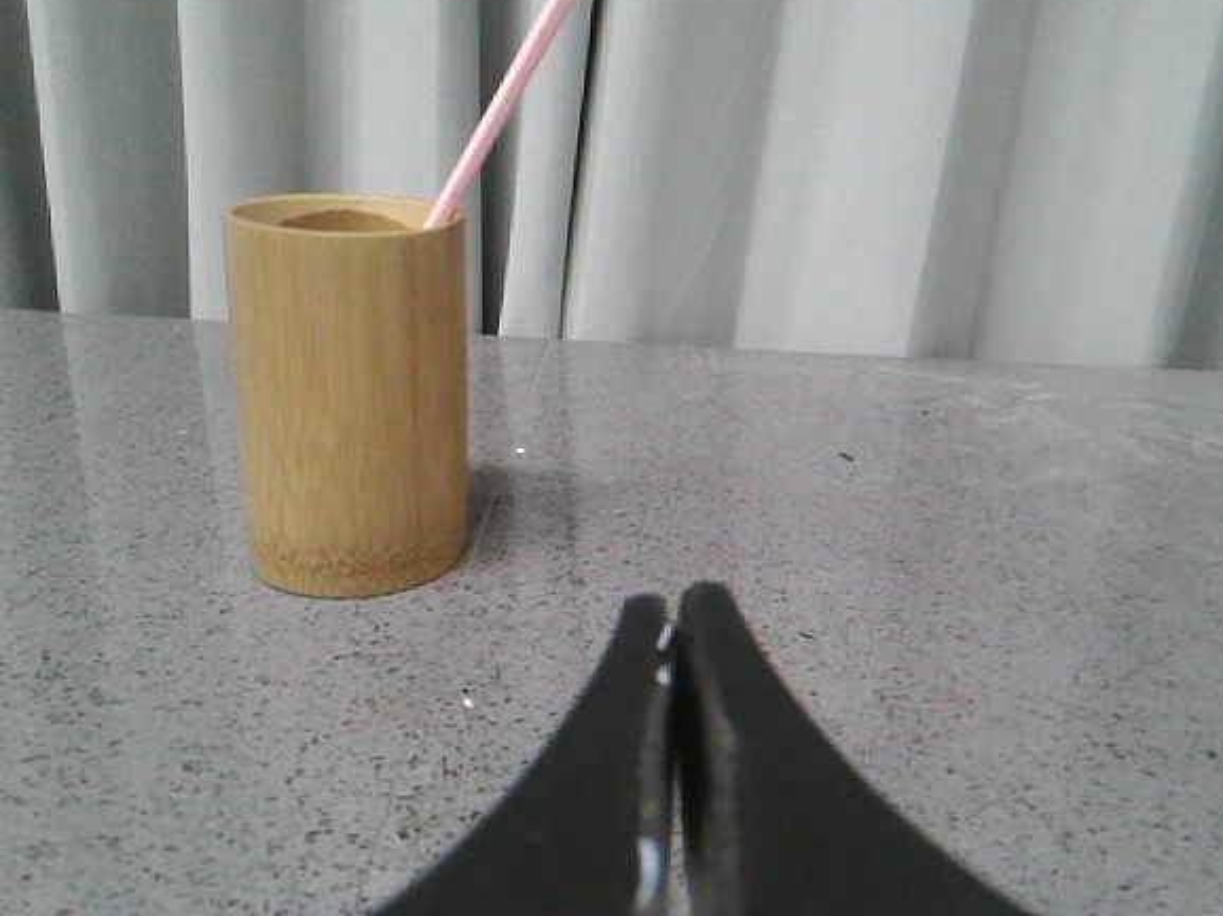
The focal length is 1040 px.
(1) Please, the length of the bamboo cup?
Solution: 14.6 cm.
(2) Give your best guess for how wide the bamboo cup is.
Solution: 7.3 cm, roughly.
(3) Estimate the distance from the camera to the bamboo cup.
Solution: 32.3 cm from the camera.
